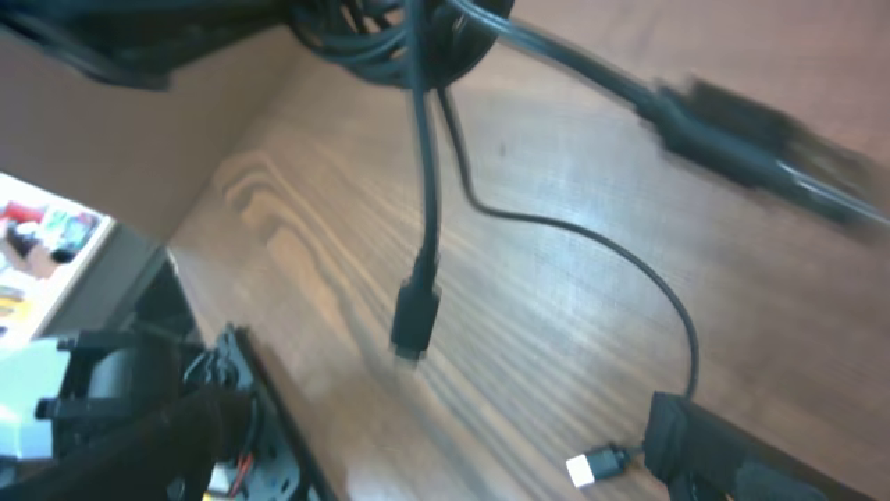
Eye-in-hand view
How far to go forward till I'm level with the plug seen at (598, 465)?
9.3 centimetres
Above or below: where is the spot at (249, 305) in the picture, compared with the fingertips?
Above
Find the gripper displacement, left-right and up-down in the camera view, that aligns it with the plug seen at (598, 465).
Right by 8.1 centimetres and down by 12.6 centimetres
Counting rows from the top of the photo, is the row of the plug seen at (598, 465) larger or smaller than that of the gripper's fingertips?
Larger
